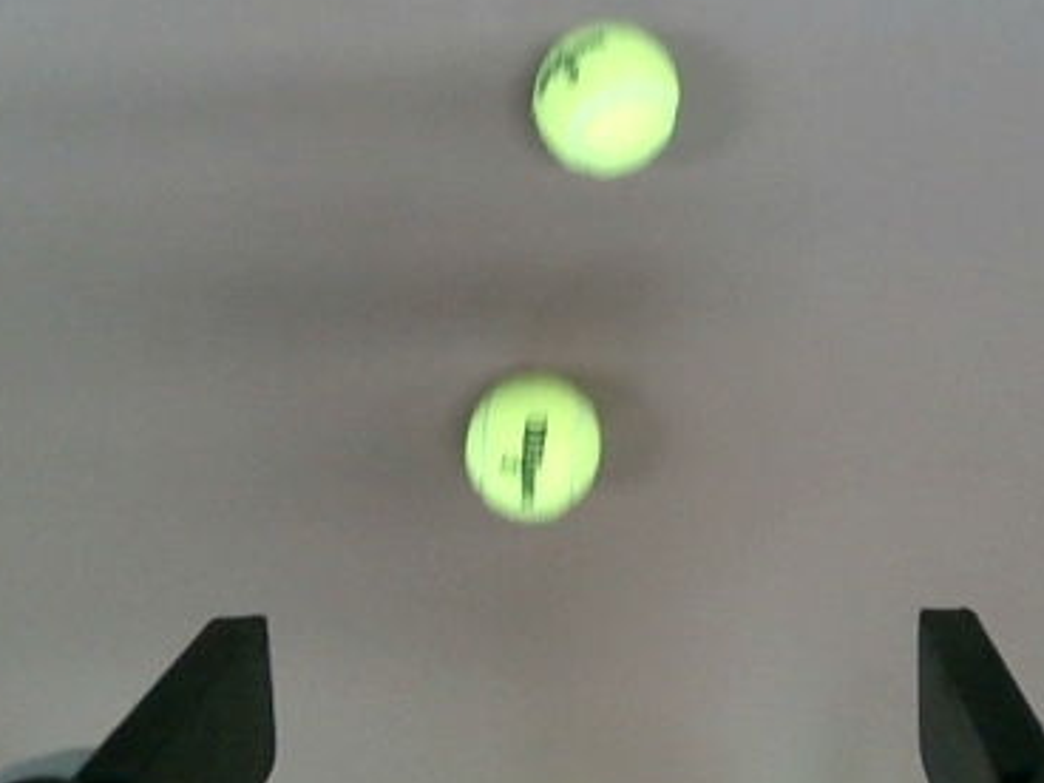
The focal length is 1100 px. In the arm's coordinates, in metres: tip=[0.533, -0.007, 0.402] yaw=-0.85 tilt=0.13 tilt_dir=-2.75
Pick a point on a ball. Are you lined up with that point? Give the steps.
Ball: pixel (608, 83)
Spot straight below the gripper: (671, 157)
Offset right in the picture ~ -0.026 m
Offset up in the picture ~ 0.043 m
Picture right, in the arm's axes = (cos(yaw), sin(yaw)) = (cos(-0.85), sin(-0.85)) = (0.660, -0.751)
Picture up, in the arm's axes = (-sin(yaw), cos(yaw)) = (0.751, 0.660)
Move = offset right * picture right + offset up * picture up = -0.026 * (0.660, -0.751) + 0.043 * (0.751, 0.660) = (0.015, 0.048) m
Goal = tip + move = (0.533, -0.007) + (0.015, 0.048) = (0.548, 0.041) m
Length of the move = sqrt(0.015**2 + 0.048**2) = 0.050 m
Lined up (within 0.02 m)? 0.050 >= 0.02, so no
